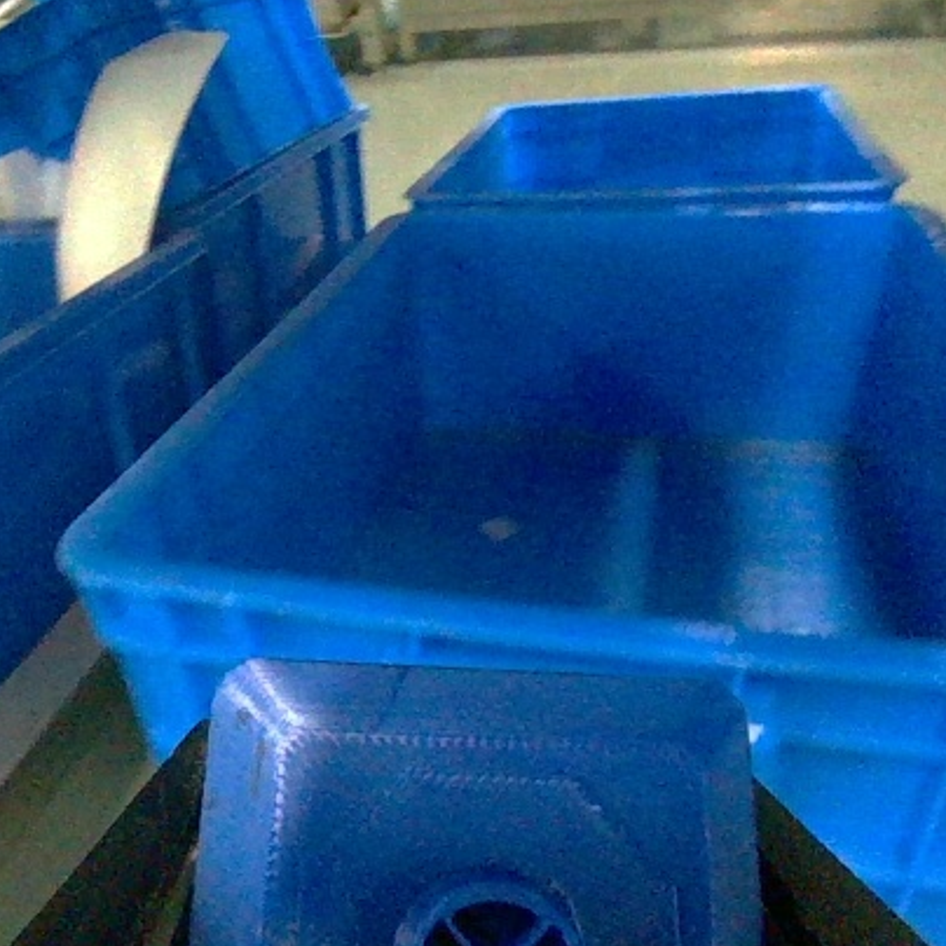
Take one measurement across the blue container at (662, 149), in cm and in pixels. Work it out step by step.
Real size: about 32.7 cm
Edge pixels: (444, 157), (872, 142)
Apparent size = sqrt((872 - 444)^2 + (157 - 142)^2) = 428 px
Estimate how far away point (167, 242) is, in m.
0.625
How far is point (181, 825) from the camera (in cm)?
7.8
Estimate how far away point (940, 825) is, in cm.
24.2
